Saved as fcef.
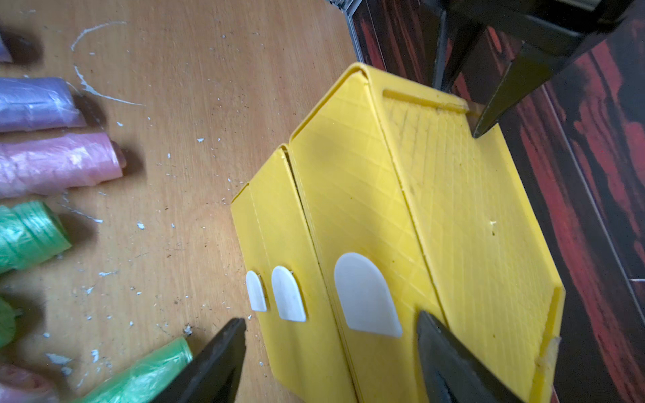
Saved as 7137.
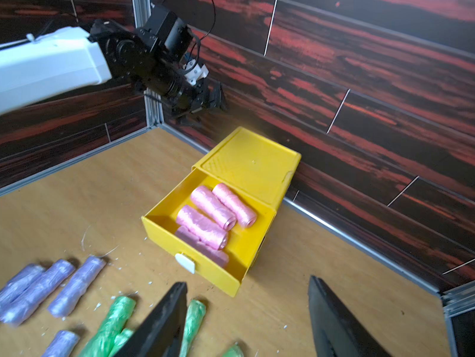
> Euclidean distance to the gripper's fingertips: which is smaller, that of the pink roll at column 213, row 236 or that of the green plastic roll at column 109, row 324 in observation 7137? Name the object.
pink roll
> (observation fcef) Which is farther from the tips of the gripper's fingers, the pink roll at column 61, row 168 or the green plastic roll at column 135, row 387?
pink roll
